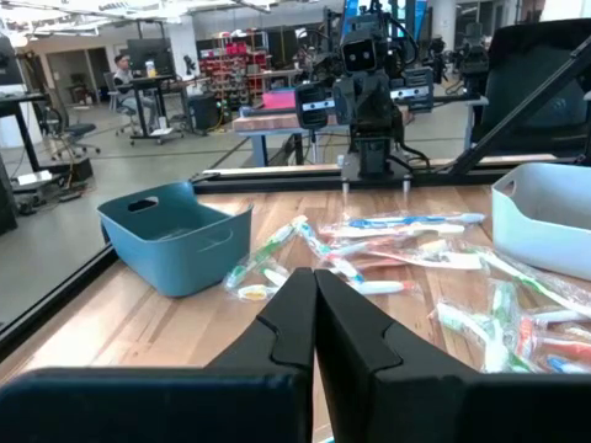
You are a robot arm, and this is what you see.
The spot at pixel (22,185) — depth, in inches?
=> 151.5
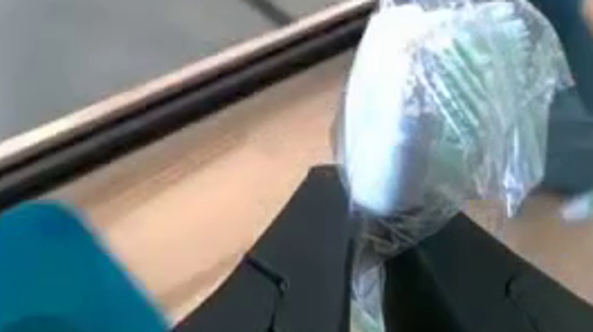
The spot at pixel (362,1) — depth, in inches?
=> 22.5
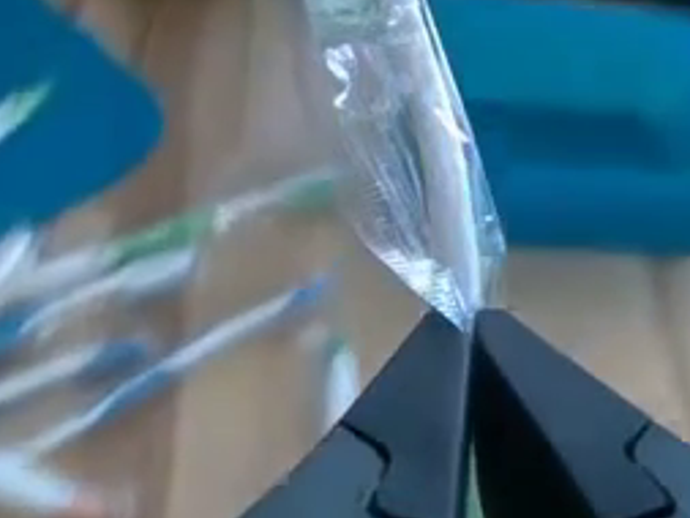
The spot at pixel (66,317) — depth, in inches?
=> 15.2
